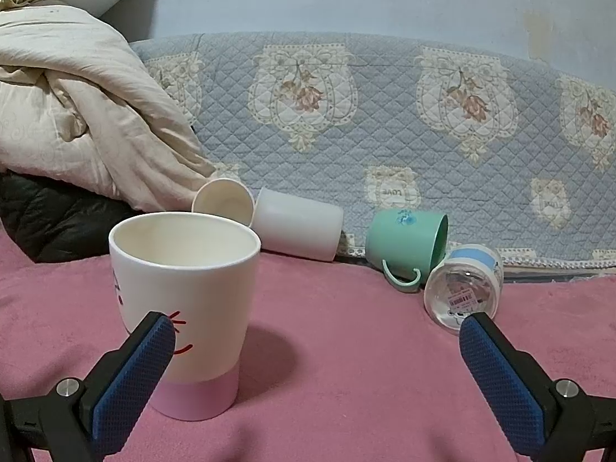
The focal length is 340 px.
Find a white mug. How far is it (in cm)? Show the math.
Location: (224, 202)
Edges: (197, 192), (254, 206)
Size in the image = √((254 − 197)² + (206 − 192)²) = 59 px
True size ≈ 7.6 cm
Depth = focal length × true size / size in the image = 340 × 7.6 / 59 = 43.8 cm
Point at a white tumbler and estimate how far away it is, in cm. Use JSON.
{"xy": [299, 230], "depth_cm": 41.6}
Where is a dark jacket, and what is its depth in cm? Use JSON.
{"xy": [57, 219], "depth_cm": 31.1}
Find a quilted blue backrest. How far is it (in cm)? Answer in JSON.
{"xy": [430, 107], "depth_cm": 53.6}
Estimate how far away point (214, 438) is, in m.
0.157
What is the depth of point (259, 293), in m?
0.330
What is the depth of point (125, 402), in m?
0.067
